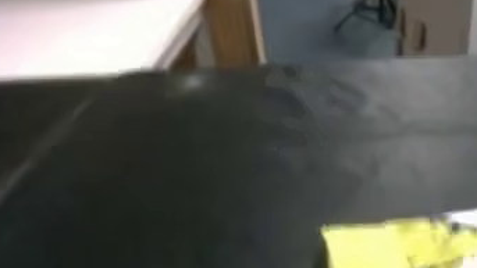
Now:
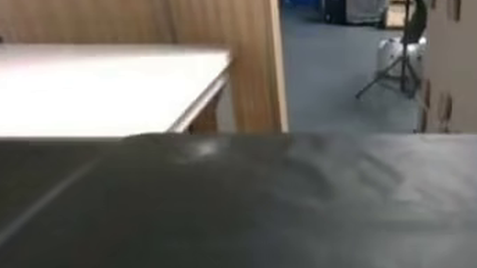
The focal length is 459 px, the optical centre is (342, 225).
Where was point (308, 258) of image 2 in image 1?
[286, 166]
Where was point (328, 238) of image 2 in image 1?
[303, 149]
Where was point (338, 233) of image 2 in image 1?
[311, 146]
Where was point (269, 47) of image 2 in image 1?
out of view
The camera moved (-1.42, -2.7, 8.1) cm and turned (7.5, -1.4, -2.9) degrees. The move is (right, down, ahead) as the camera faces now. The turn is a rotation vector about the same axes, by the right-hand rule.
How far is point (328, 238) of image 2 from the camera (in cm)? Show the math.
Match in image 1: (303, 149)
Lens distortion: small
With the camera's turn undone = (303, 149) rotated by (-7.5, 1.4, 2.9) degrees = (317, 208)
Shift in y = 208 − 238 = -30 px
Pixels from centre = 208 − 225 = -17 px
Depth = (focal length × move down − pixels from centre × move ahead) ÷ shift = (459 × (-2.7) − (-17) × 8.1) ÷ (-30) = (-1239.3 − (-137.7)) ÷ (-30) = -1101.6 ÷ (-30) = 36.7 cm
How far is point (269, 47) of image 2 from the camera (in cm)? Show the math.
Match in image 1: out of view, so can't triangulate
Estimated depth ≈ 99.8 cm
